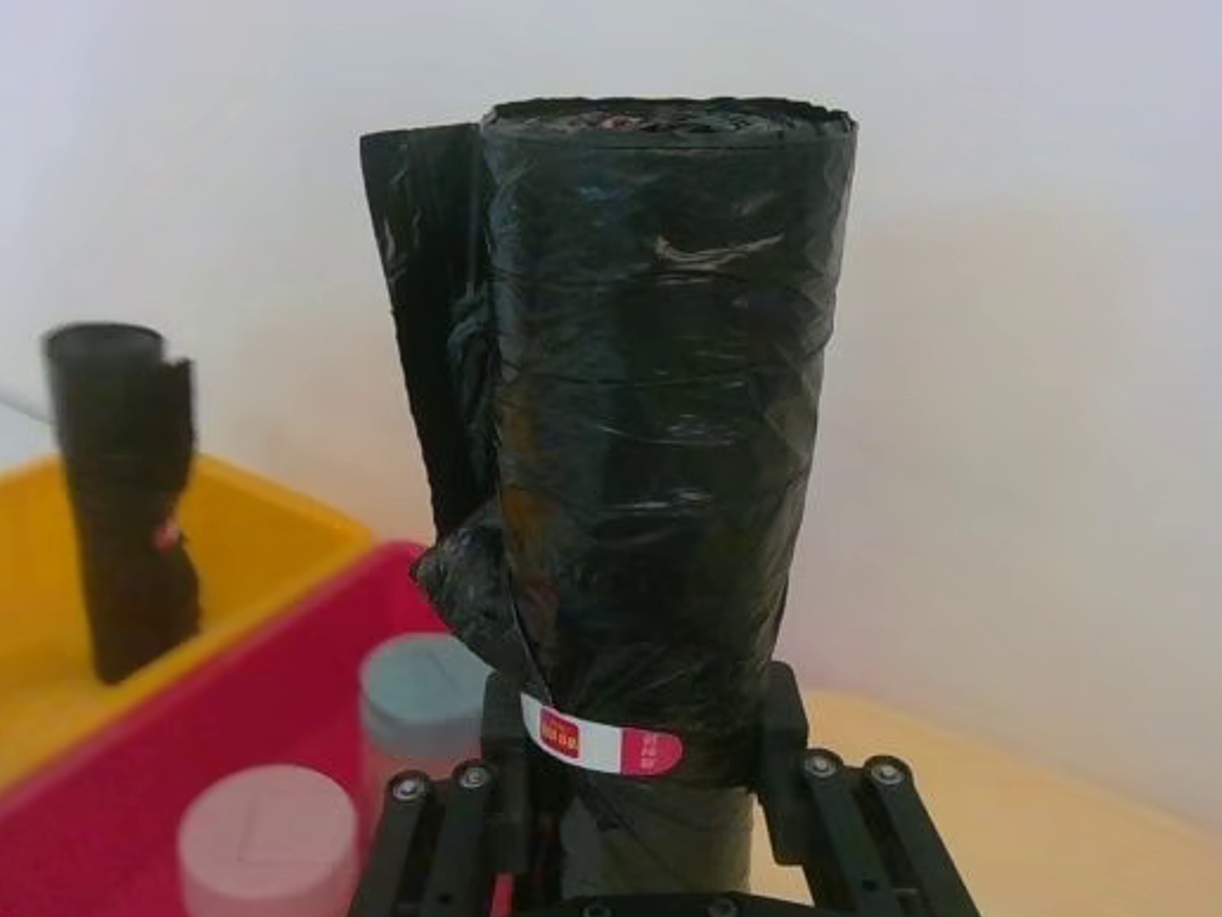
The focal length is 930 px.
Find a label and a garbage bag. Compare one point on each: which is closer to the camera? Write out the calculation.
Label: at (588, 745), depth: about 14.3 cm
Garbage bag: at (614, 266), depth: about 10.6 cm
Depths: 10.6 < 14.3
Closer: garbage bag
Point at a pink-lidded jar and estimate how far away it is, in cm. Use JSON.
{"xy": [268, 839], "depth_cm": 29.3}
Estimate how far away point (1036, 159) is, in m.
0.328
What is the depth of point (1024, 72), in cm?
32.0
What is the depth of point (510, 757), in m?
0.148
